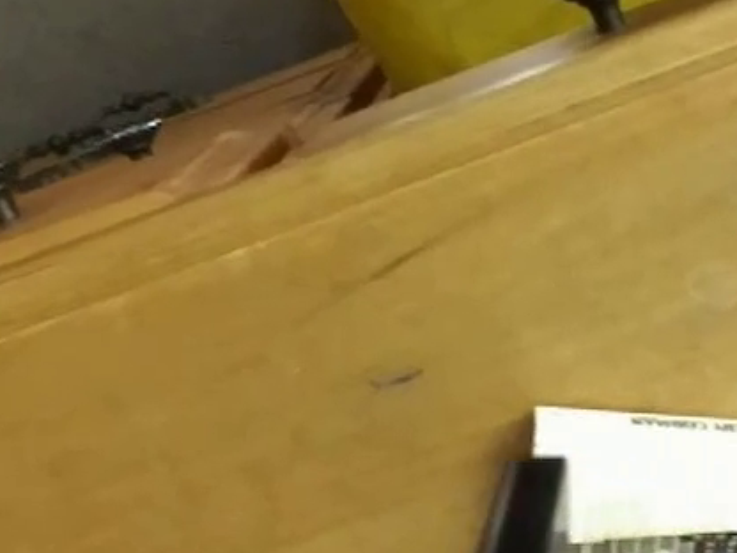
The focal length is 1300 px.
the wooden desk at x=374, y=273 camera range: 36.6 centimetres.
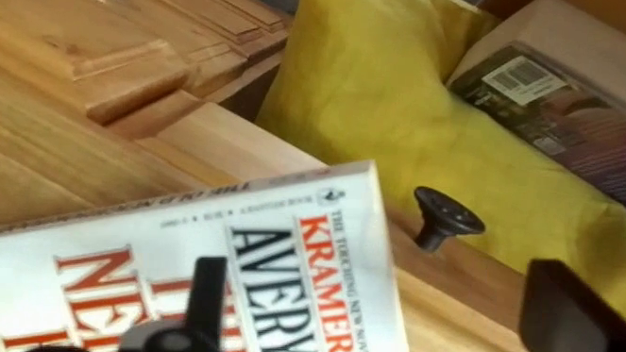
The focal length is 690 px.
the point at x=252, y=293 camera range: 17.3 centimetres.
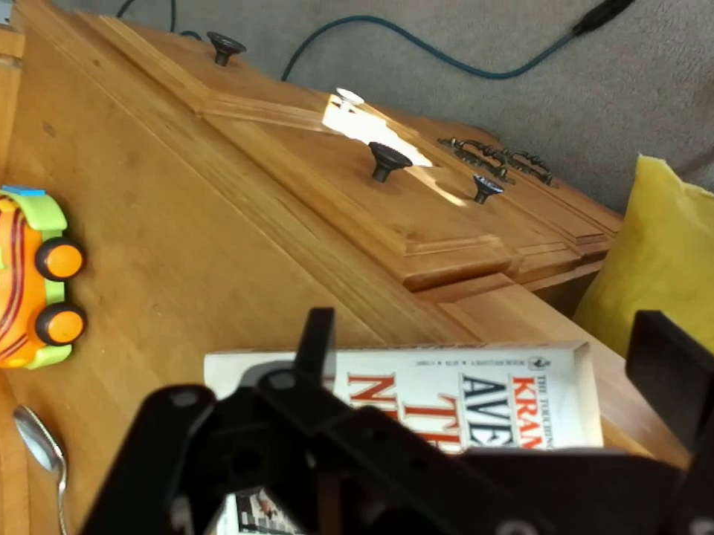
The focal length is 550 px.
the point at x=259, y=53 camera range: 137.0 centimetres.
